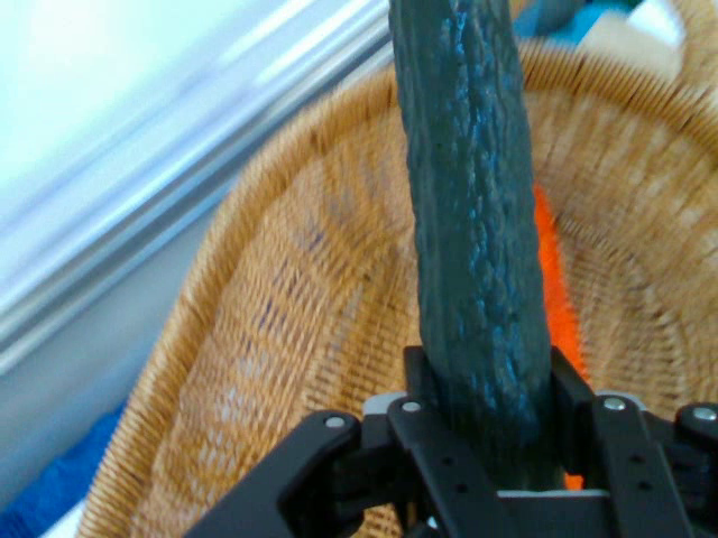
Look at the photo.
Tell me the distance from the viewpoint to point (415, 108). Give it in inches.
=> 6.1 inches
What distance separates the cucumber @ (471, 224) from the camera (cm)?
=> 15.0 centimeters
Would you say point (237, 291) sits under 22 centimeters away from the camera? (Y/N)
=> N
